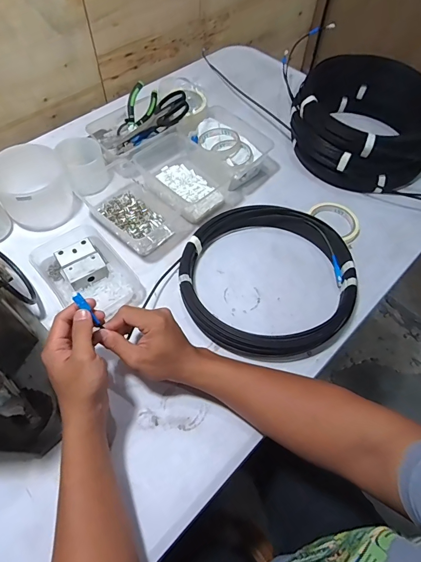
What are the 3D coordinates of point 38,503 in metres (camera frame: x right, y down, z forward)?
(-0.204, 0.264, 0.418)

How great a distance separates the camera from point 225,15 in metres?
1.088

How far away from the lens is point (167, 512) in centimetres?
41.3

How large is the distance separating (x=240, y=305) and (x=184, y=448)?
228 millimetres

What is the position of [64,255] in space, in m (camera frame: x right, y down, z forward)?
(-0.240, -0.041, 0.577)

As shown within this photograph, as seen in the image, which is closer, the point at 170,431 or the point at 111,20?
the point at 170,431

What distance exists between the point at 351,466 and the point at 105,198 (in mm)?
588

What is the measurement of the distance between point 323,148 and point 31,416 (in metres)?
0.653

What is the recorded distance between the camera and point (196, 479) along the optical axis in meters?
0.433

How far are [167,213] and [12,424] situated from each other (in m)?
0.416

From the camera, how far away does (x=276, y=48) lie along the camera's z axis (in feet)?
4.511

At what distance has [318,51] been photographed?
1.449 metres

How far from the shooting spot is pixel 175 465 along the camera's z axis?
0.441m

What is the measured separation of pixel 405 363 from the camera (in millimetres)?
1253

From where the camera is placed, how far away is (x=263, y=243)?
2.104 ft

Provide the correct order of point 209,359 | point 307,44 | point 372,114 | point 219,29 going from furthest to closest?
point 307,44, point 219,29, point 372,114, point 209,359

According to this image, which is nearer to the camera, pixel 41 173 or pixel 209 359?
pixel 209 359

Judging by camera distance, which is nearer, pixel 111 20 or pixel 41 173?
pixel 41 173

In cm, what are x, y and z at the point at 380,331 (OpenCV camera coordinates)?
(63.9, 18.8, 132.2)

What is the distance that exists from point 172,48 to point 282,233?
746mm

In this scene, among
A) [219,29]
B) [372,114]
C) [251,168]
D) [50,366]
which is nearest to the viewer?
[50,366]

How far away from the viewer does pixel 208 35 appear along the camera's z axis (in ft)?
3.561

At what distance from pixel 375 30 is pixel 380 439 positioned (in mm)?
1381
